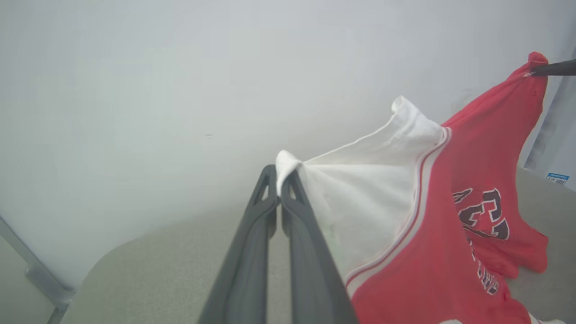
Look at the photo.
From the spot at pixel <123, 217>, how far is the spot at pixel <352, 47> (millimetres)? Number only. 815
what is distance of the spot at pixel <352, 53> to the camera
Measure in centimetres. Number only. 56.7
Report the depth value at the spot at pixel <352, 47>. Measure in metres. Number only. 0.561
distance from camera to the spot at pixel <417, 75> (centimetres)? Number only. 62.9
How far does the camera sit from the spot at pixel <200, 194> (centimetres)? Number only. 66.8
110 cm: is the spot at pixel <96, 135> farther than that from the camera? No.
